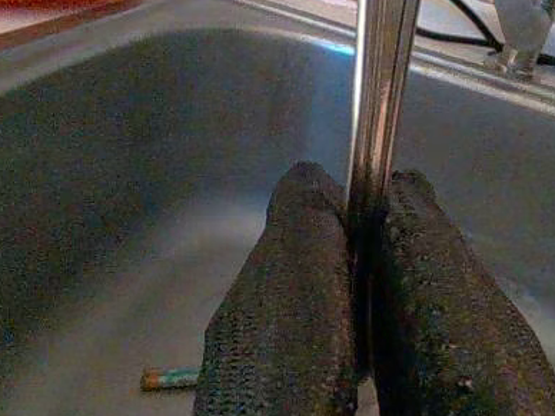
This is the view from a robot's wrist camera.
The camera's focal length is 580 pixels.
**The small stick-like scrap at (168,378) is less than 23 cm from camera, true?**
Nope

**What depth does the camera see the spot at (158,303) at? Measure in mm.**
Looks like 368 mm.

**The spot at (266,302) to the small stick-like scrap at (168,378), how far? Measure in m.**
About 0.286 m apart.

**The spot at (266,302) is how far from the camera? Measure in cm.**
I'd estimate 6.6 cm.

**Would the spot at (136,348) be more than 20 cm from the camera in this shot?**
Yep

